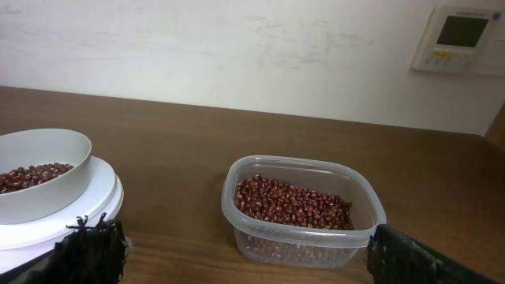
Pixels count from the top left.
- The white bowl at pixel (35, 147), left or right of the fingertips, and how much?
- 25.7 centimeters to the left to line up with the white bowl at pixel (35, 147).
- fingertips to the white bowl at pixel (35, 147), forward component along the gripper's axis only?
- Around 19.9 centimeters to go.
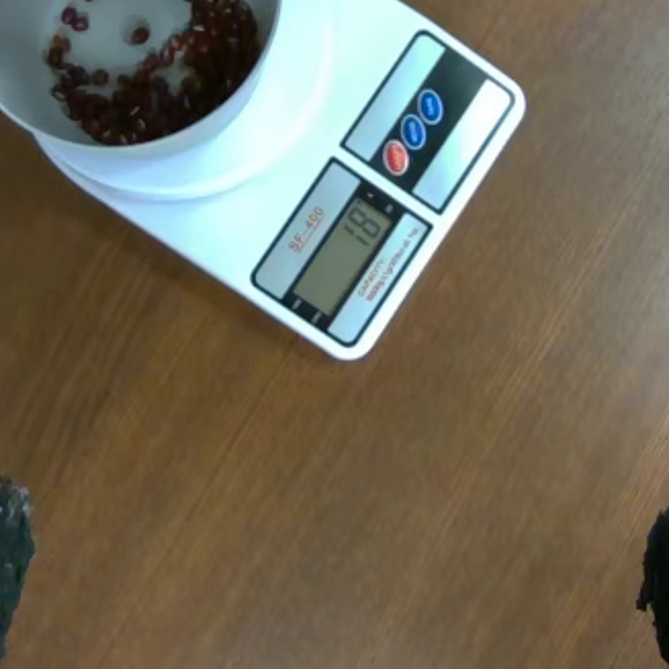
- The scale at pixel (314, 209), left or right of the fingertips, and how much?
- 1.5 centimeters to the left to line up with the scale at pixel (314, 209).
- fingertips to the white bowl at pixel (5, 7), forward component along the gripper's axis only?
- Around 21.2 centimeters to go.
